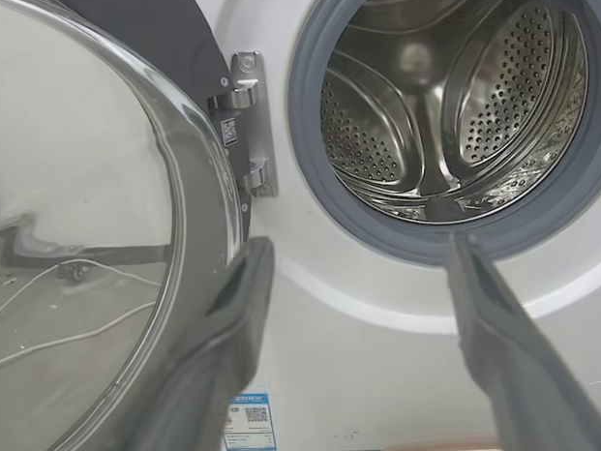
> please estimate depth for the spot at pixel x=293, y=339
around 0.563 m
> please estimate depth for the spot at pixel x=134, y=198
around 0.340 m
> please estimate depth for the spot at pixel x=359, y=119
around 0.829 m
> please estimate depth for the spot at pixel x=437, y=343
around 0.545 m
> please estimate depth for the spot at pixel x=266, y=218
around 0.515 m
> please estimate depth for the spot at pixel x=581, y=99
around 0.453 m
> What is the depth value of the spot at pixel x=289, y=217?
around 0.512 m
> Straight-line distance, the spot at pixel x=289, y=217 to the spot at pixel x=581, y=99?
around 0.327 m
